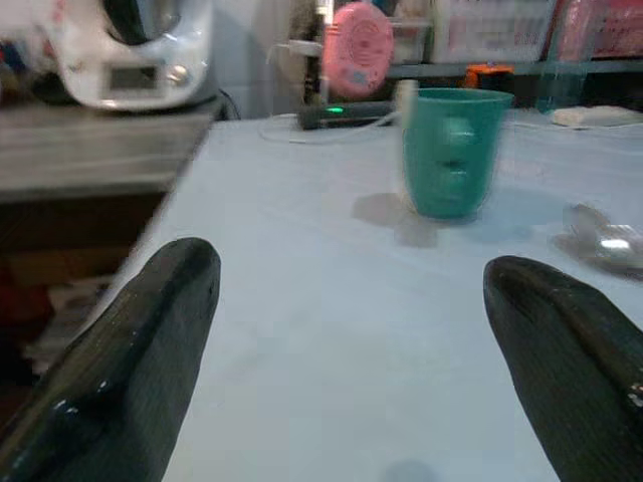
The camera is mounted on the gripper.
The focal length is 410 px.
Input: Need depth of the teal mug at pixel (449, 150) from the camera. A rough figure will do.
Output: Roughly 11 inches from the viewpoint.
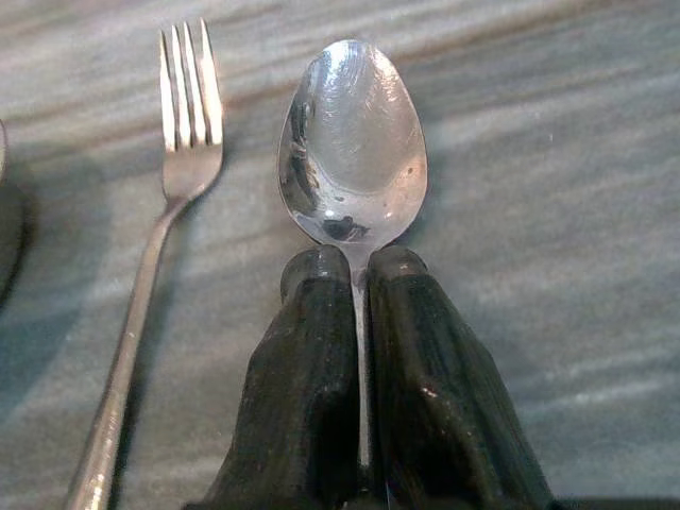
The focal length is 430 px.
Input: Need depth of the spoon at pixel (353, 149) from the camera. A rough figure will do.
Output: Roughly 5 inches from the viewpoint.
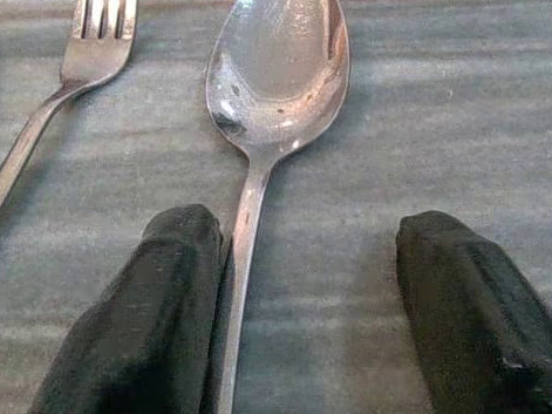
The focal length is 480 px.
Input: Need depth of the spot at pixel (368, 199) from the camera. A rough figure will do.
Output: Roughly 4 inches from the viewpoint.
